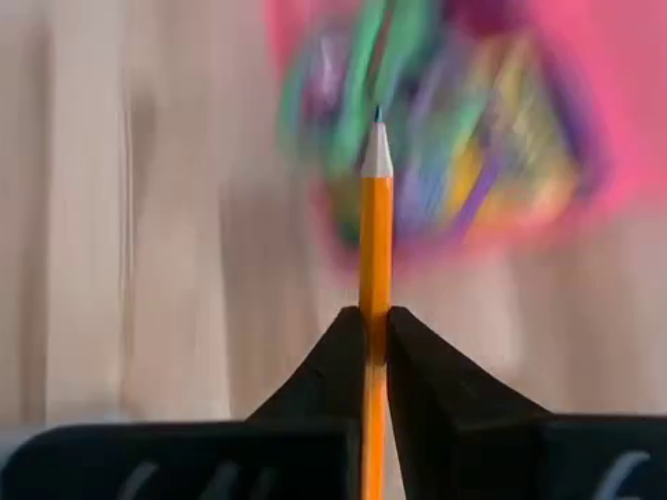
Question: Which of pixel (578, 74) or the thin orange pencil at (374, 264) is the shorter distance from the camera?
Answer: The thin orange pencil at (374, 264).

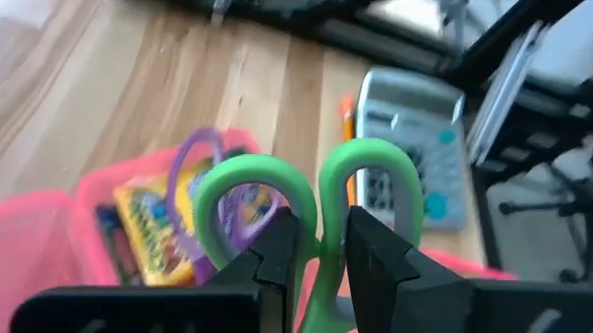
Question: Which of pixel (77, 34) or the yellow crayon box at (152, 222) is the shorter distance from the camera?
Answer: The yellow crayon box at (152, 222).

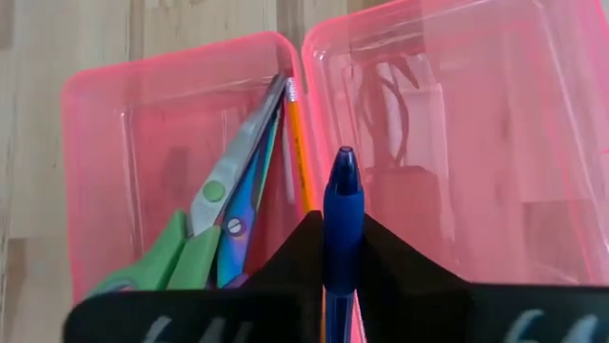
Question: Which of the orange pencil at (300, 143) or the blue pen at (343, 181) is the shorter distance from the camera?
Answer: The blue pen.

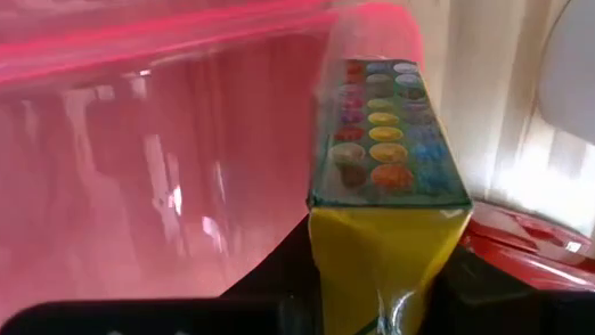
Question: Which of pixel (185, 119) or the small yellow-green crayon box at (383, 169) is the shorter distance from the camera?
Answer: The small yellow-green crayon box at (383, 169).

